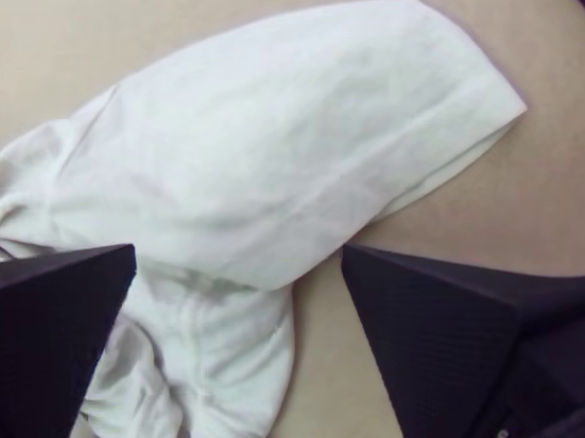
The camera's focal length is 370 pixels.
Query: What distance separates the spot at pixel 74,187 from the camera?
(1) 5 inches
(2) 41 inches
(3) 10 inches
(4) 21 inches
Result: 1
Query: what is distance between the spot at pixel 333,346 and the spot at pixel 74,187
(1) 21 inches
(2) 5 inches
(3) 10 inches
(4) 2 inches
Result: 2
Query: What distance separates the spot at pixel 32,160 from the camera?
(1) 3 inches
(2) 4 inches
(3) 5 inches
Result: 3
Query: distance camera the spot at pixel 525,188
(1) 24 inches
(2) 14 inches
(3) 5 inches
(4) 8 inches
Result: 3
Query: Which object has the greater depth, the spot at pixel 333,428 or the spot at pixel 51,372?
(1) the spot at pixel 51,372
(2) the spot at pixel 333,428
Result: 2
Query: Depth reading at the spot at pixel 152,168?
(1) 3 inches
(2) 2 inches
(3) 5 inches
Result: 3
